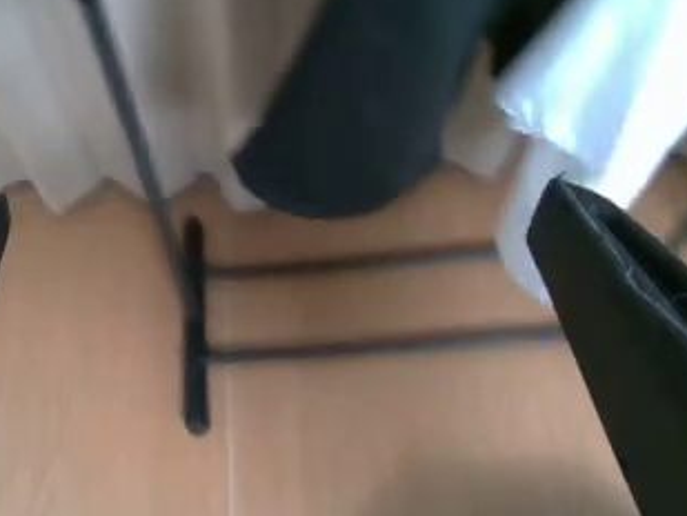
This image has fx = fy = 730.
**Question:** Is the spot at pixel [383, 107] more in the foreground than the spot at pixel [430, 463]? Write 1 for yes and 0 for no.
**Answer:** 1

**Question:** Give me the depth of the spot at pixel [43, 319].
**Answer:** approximately 1282mm

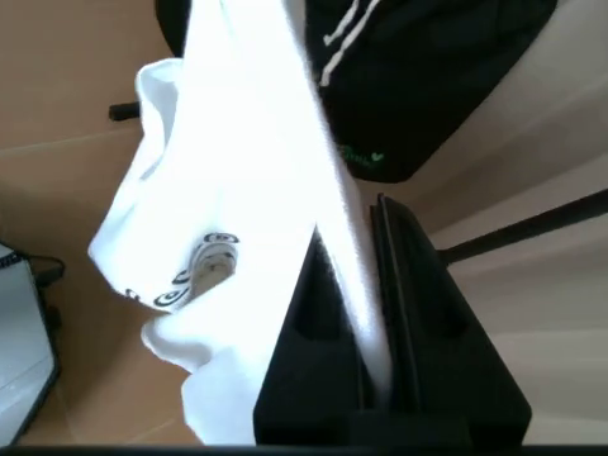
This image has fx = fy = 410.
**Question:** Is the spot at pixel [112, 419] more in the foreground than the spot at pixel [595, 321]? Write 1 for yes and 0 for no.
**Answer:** 0

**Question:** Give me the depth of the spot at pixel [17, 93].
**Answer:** approximately 1138mm

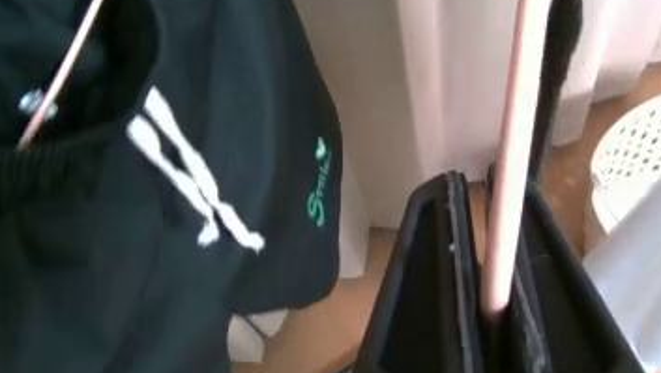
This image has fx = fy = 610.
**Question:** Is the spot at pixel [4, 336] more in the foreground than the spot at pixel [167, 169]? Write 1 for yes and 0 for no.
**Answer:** 1

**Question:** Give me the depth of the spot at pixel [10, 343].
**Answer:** approximately 270mm

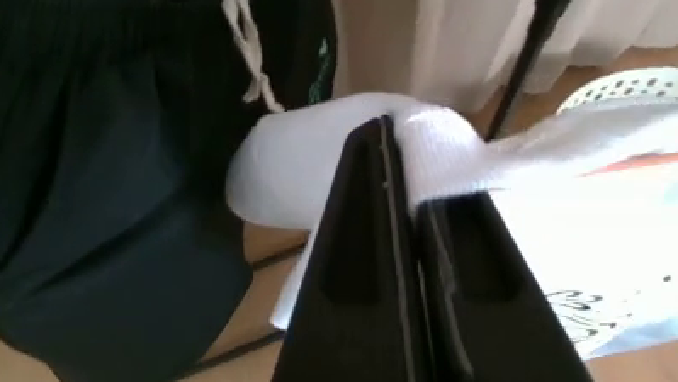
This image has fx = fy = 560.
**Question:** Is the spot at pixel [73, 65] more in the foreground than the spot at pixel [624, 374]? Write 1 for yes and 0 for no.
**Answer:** 1

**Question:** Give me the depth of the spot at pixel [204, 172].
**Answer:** approximately 426mm

